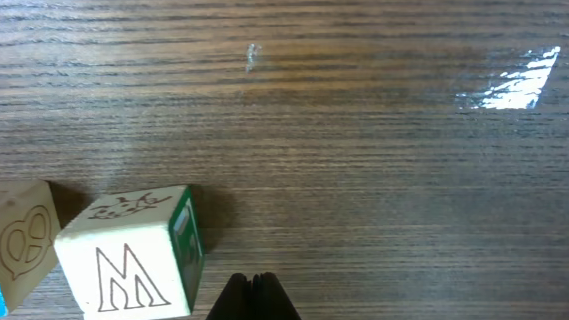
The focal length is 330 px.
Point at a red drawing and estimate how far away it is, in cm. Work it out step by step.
Pixel: (122, 209)
Opposite edges: (93, 213), (170, 196)
Apparent span = √((170 − 93)² + (213 − 196)²) = 79 px
True span ≈ 2.2 cm
Depth = focal length × true span ÷ apparent span = 330 × 2.2 ÷ 79 = 9.2 cm
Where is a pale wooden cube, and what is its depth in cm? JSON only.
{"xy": [129, 250], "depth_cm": 8.2}
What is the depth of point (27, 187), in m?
0.100
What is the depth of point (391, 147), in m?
0.104
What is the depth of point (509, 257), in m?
0.117
